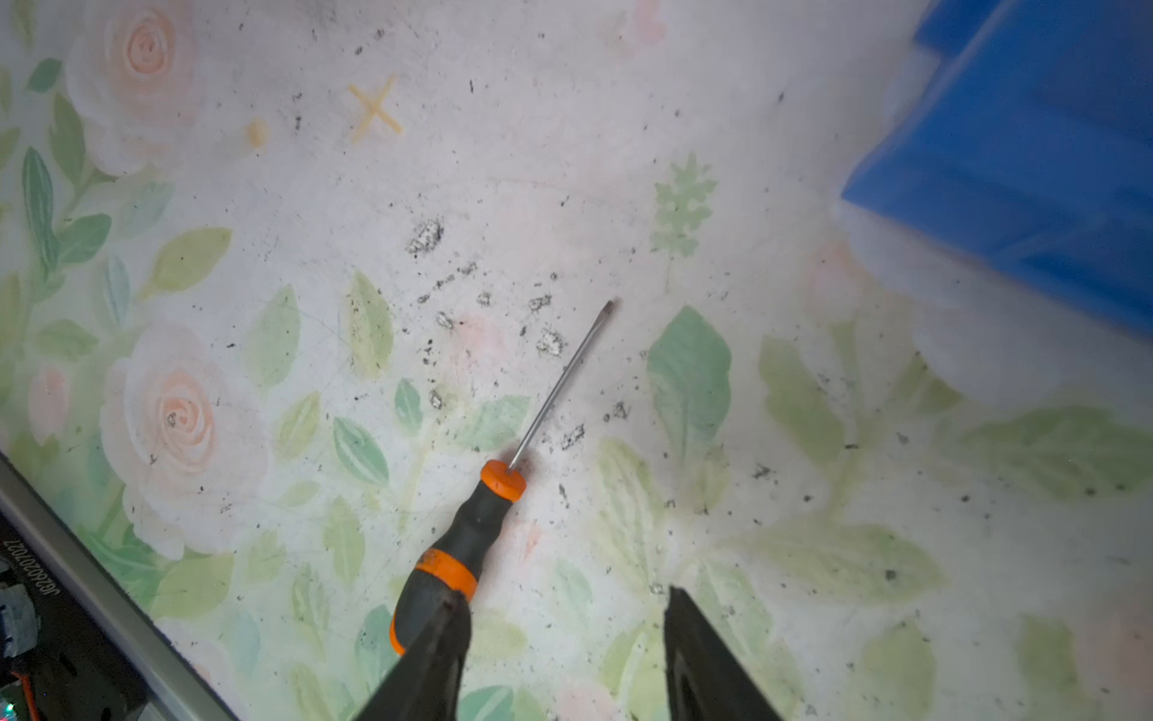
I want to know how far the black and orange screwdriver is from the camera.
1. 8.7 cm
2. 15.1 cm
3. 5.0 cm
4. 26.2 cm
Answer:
2.
